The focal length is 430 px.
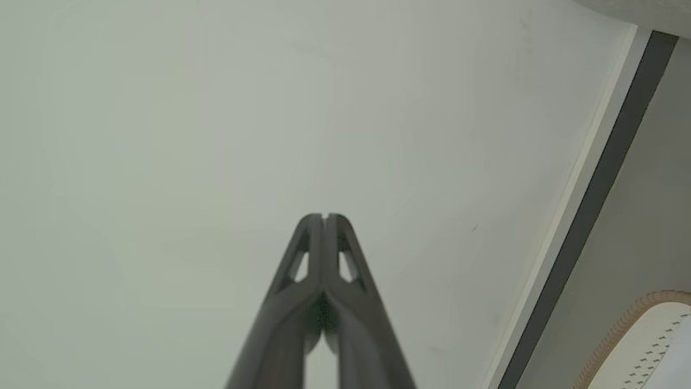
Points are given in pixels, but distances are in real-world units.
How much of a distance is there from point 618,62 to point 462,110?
21.9cm

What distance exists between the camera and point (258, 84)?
534 mm

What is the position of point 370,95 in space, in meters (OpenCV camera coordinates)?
(0.032, -0.132, 0.556)

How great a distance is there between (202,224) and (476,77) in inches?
17.47

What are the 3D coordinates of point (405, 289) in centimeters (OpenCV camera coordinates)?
(10.1, 16.4, 72.4)

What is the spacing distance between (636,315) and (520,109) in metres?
0.296

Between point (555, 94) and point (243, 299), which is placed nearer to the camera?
point (555, 94)

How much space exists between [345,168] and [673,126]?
446 millimetres

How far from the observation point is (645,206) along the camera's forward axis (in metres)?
0.599

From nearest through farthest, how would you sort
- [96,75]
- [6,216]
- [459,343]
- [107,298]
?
[96,75] → [6,216] → [107,298] → [459,343]

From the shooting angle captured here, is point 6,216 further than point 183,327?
No

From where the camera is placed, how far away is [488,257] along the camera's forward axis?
2.324 feet

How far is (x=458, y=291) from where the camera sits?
0.737 metres

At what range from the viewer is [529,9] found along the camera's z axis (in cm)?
52.8

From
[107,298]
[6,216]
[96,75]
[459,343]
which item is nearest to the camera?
[96,75]

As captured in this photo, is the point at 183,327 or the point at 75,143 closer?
the point at 75,143

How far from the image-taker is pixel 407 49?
1.750ft

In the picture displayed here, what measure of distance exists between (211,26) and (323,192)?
267 mm

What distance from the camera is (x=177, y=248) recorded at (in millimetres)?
640

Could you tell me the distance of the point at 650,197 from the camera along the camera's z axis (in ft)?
1.934

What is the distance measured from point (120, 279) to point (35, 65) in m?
0.339

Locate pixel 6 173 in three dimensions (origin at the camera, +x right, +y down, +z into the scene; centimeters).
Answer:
(-47.3, -2.9, 55.0)

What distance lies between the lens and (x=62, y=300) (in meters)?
0.662
